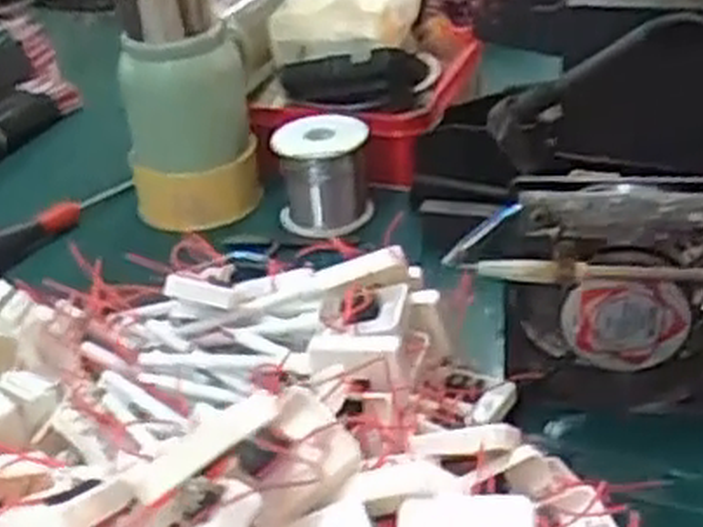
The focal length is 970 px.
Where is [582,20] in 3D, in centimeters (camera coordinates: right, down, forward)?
(15.7, -16.6, 67.8)

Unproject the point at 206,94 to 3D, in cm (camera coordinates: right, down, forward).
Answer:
(-10.2, -11.8, 68.9)

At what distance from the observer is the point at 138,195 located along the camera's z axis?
0.725 meters

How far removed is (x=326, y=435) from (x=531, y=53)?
0.430 metres

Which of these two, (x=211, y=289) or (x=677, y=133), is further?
(x=677, y=133)

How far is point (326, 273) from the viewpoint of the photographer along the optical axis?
520mm

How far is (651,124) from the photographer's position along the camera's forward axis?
0.675m

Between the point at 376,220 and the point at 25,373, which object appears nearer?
the point at 25,373

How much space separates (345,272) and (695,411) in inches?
7.69

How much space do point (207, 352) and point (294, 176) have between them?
0.216 meters

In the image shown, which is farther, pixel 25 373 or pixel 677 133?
pixel 677 133

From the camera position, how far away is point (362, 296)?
1.672 ft

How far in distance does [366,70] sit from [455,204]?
12.8cm

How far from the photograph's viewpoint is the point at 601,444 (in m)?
0.496

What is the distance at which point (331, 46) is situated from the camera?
0.787 meters

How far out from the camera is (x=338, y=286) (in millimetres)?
512

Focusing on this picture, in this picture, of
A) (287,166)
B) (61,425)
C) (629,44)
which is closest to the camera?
(61,425)

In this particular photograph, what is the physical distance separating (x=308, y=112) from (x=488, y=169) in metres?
0.140

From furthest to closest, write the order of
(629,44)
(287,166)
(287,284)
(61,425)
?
(287,166)
(629,44)
(287,284)
(61,425)

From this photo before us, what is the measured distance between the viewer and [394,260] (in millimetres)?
504

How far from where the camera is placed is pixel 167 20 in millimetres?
647

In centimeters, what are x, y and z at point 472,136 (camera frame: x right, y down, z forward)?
(8.4, -8.8, 68.6)

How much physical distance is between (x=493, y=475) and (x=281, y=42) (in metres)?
0.471
